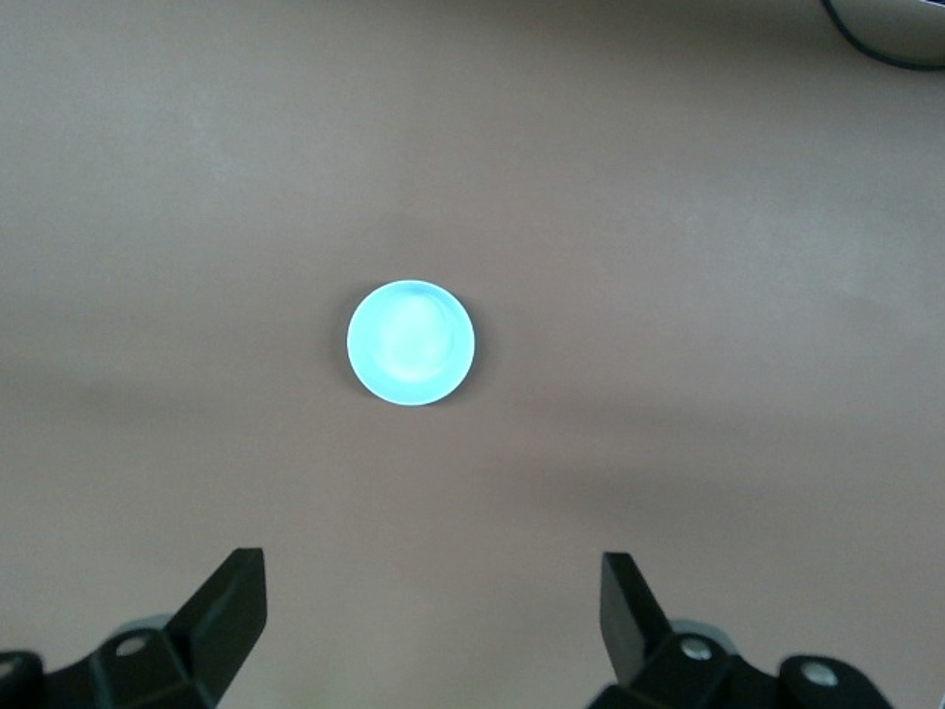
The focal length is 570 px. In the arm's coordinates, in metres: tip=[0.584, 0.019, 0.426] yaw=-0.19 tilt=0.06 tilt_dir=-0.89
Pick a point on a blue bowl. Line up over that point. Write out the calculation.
Blue bowl: at (411, 340)
Where the gripper would land: (442, 353)
Gap right in the image ≈ -0.031 m
Gap up in the image ≈ 0.013 m
Image right, in the arm's axes = (cos(yaw), sin(yaw)) = (cos(-0.19), sin(-0.19)) = (0.982, -0.189)
Image up, in the arm's axes = (-sin(yaw), cos(yaw)) = (0.189, 0.982)
Move = gap right · image right + gap up · image up = -0.031 · (0.982, -0.189) + 0.013 · (0.189, 0.982) = (-0.028, 0.019) m
Target = tip + move = (0.584, 0.019) + (-0.028, 0.019) = (0.556, 0.038) m
Length of the move = √((-0.028)² + 0.019²) = 0.034 m
Lined up before the move (within 0.02 m)? 0.034 ≥ 0.02, so no
